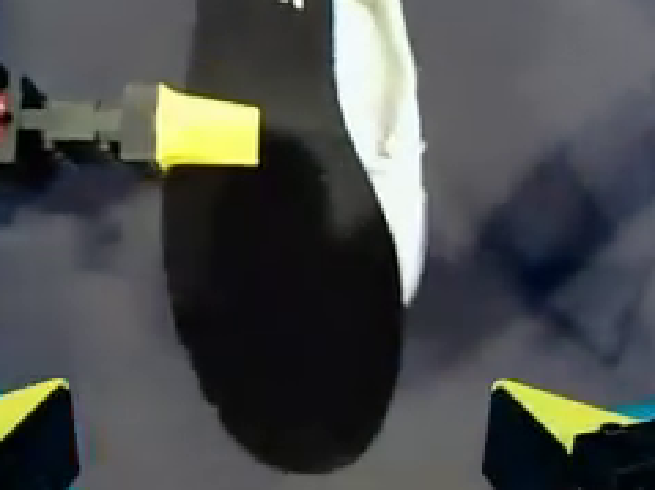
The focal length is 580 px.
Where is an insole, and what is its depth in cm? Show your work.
Pixel: (286, 203)
Edge pixels: (165, 193), (359, 156)
Apparent size = sqrt((359 - 165)**2 + (193 - 156)**2) = 197 px
Actual size ~ 7.3 cm
Distance = focal length * actual size / apparent size = 580 * 7.3 / 197 = 21.5 cm
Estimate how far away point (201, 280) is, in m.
0.209
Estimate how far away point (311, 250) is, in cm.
21.1
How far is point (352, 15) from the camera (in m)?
0.446
